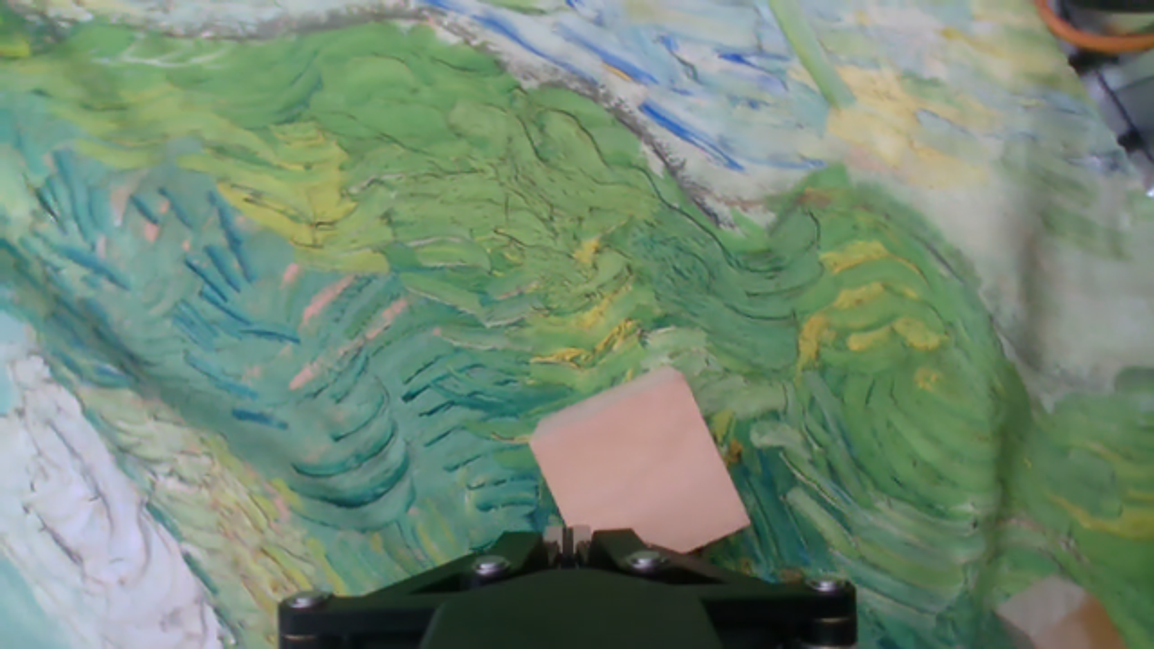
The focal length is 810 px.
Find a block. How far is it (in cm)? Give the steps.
Position in the image: (631, 462)
Edge pixels: (561, 510), (712, 442)
Apparent span = √((712 − 561)² + (510 − 442)²) = 166 px
Real span ≈ 5.9 cm
Distance = focal length × real span / apparent span = 810 × 5.9 / 166 = 28.8 cm
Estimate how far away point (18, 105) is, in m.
0.341
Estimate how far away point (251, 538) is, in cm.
34.8
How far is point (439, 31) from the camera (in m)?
0.345
